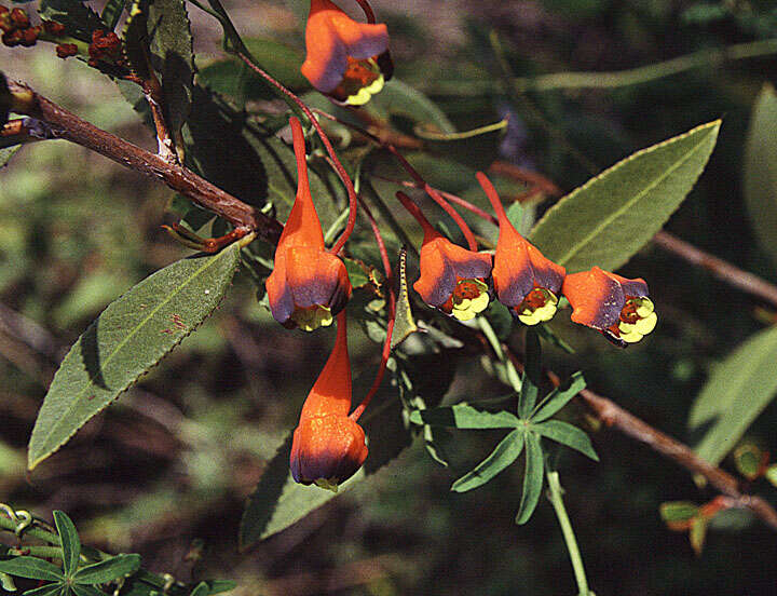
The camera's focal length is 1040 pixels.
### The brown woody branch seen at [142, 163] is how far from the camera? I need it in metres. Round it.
0.15 metres

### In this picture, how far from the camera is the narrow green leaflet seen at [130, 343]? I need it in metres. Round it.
0.16 metres

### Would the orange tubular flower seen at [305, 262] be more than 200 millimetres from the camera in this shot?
Nope

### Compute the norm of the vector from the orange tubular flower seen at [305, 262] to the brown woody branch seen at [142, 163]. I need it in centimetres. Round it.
3 centimetres

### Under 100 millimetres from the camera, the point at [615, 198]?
Nope

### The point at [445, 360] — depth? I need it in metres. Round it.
0.19 metres

